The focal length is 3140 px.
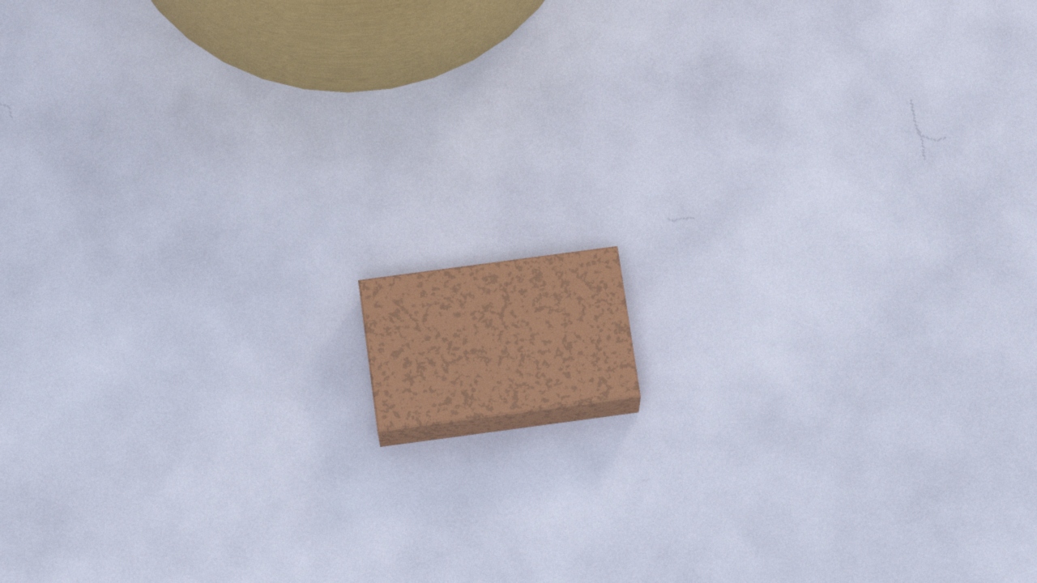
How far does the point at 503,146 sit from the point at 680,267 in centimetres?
8.3

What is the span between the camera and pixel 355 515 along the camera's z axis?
1.17 metres

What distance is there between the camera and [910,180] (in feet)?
3.96

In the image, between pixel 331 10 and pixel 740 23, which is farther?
pixel 740 23

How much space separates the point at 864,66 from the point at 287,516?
283 millimetres

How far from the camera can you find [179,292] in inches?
46.96

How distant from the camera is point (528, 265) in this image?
1171 millimetres

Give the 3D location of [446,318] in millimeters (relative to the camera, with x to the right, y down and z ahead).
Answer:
(-27, 10, 1165)

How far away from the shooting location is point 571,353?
1.16 meters

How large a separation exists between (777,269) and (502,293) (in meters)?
0.11

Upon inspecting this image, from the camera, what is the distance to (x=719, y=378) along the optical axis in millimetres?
1183

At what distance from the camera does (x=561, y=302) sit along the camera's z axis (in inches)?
45.92

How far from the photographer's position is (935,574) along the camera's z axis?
1.16m

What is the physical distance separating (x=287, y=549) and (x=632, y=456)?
13.3cm

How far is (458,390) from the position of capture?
1157 mm

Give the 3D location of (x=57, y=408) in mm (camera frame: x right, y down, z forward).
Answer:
(-173, 44, 1180)

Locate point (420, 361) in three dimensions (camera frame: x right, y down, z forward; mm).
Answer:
(-36, 26, 1160)

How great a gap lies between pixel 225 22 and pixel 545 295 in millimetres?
157

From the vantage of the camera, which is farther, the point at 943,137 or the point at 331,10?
the point at 943,137

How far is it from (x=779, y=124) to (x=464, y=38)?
0.416ft
